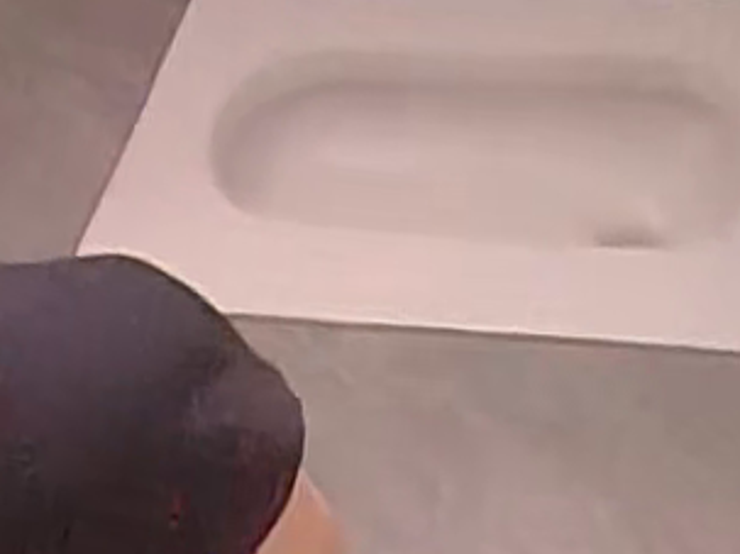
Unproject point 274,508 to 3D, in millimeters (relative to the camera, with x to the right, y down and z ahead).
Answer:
(-25, 61, 391)

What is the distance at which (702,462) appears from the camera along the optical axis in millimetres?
923

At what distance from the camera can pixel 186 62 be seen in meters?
1.34

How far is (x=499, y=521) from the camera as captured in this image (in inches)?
35.00

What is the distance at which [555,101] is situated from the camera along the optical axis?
4.178ft

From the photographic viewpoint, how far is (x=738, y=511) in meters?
0.90

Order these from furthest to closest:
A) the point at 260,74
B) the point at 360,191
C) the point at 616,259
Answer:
1. the point at 260,74
2. the point at 360,191
3. the point at 616,259

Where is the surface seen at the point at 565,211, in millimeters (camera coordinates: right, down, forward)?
(179, -60, 1310)

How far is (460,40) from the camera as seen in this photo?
1284 millimetres

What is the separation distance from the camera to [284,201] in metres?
1.22

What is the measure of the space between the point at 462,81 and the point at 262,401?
0.95 meters

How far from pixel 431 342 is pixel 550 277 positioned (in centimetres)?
12.4

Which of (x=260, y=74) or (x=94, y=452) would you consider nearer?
(x=94, y=452)

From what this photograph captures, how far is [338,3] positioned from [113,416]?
3.131 ft

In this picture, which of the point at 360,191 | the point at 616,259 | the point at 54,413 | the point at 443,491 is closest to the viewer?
the point at 54,413

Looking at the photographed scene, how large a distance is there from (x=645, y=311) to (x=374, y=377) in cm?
19.6

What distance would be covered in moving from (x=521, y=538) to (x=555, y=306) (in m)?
0.20

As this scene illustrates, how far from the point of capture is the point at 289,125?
4.137ft

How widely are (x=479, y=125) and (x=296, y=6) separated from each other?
0.649 ft

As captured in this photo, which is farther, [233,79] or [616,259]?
[233,79]

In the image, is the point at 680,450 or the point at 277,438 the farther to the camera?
the point at 680,450

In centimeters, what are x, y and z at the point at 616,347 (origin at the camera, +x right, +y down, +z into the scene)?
(17.1, 4.9, 99.4)

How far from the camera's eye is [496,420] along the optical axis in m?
0.95
